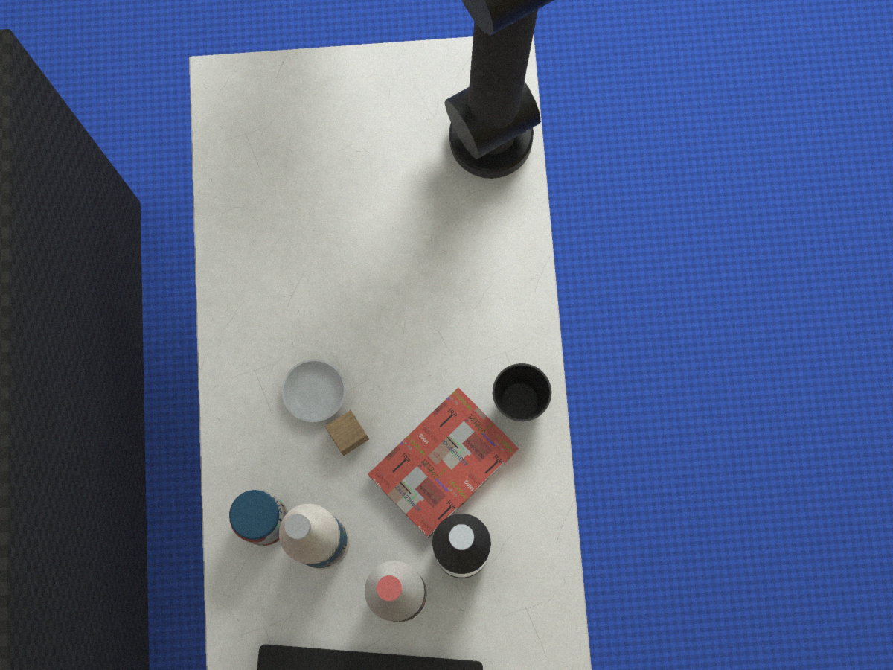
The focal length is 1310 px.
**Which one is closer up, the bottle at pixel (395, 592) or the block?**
The bottle

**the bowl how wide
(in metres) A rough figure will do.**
0.1 metres

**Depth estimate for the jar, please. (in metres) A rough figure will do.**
1.8 metres

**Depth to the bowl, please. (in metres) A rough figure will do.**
1.9 metres

